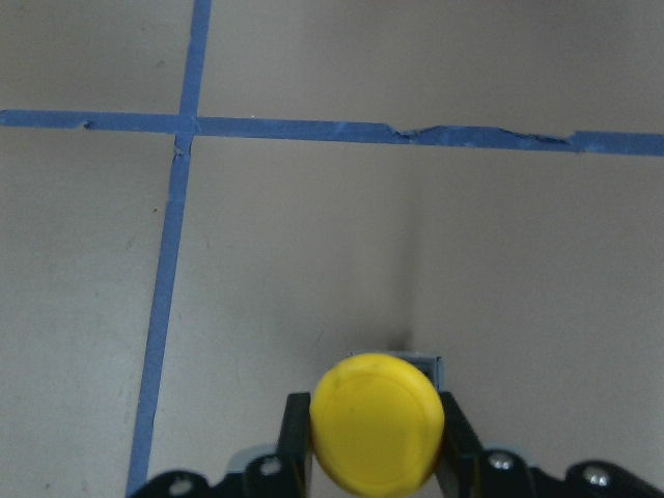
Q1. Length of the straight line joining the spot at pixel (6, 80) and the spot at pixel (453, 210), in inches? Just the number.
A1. 10.3

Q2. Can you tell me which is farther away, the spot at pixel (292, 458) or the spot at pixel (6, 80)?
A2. spot at pixel (6, 80)

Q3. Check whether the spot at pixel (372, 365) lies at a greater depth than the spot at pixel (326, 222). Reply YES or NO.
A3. NO.

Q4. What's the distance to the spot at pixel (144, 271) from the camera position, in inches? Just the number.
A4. 9.7

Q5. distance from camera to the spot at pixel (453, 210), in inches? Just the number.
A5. 8.7

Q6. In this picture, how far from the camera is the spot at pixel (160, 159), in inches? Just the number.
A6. 9.9

